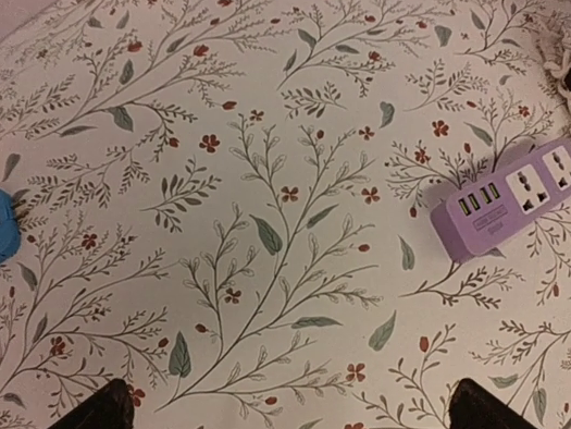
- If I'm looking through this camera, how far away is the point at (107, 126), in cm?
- 30.4cm
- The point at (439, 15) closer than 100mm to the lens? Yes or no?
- No
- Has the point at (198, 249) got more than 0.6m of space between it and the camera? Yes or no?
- No
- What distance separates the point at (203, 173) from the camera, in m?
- 0.289m
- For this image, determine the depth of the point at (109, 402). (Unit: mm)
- 81mm
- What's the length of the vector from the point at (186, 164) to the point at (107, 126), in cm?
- 9.2cm
